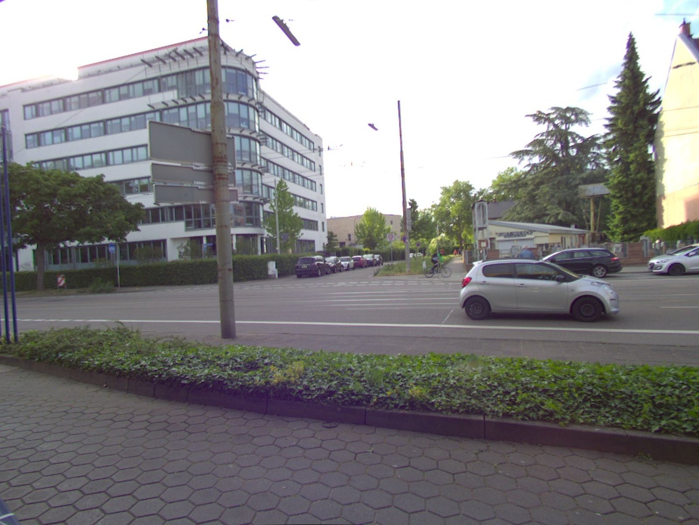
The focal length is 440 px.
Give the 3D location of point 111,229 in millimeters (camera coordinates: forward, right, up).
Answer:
(28865, -16446, 2170)

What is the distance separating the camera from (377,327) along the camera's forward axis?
10.6 metres

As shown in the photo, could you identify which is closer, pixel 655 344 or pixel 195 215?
pixel 655 344

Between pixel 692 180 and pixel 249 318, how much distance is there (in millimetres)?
34438

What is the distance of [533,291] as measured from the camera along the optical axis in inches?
413

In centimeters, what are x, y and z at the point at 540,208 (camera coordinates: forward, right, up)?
(7234, 3022, 837)

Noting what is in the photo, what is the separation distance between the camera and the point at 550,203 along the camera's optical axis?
7104 centimetres

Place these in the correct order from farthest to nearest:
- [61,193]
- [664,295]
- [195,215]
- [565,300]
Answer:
[195,215], [61,193], [664,295], [565,300]

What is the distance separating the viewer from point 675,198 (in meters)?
35.9

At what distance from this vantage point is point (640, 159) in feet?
129

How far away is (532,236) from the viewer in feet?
139

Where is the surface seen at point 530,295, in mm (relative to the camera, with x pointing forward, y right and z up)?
(10498, 4161, -755)

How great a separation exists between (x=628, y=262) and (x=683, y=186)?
12520mm

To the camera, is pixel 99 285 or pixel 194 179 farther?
pixel 99 285

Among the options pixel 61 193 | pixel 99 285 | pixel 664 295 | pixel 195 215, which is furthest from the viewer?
pixel 195 215

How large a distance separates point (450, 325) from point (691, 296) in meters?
7.96

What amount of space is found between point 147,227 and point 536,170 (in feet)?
213

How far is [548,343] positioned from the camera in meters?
7.73

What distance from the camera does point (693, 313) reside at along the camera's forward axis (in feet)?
34.4

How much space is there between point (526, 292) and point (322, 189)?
6521 centimetres

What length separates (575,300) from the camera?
1027 cm

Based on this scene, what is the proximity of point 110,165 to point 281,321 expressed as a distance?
131 ft

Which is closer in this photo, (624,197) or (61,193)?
(61,193)
